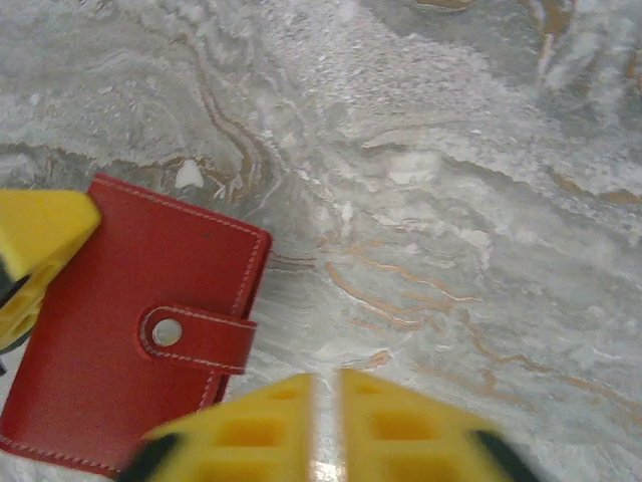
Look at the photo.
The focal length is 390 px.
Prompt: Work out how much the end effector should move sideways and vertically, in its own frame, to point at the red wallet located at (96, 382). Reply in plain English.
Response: Move 8.6 centimetres left and 3.8 centimetres down.

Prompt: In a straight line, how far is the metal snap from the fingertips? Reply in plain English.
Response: Distance is 8.4 centimetres.

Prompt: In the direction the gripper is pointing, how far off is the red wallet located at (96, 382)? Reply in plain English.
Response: The red wallet is 4.1 centimetres ahead.

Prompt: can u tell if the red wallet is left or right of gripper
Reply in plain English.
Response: It's left for the red wallet.

